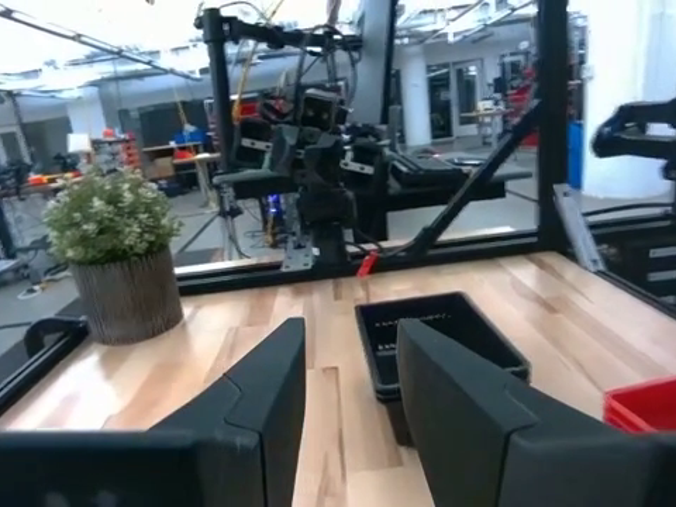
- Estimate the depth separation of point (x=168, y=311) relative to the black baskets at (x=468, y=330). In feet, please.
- 0.4 ft
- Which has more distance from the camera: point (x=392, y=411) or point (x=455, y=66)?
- point (x=455, y=66)
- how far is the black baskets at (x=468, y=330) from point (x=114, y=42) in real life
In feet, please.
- 15.5 ft
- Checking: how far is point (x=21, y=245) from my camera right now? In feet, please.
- 12.2 ft
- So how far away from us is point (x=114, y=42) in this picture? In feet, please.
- 13.5 ft
